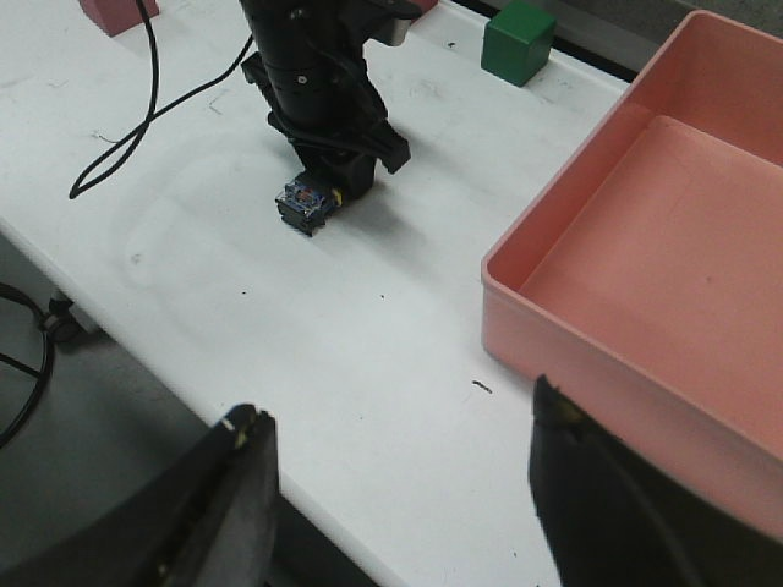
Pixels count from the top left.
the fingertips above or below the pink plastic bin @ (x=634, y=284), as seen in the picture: Below.
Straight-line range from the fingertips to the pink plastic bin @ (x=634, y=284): 39 centimetres.
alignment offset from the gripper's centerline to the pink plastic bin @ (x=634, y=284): Right 18 centimetres, down 9 centimetres.
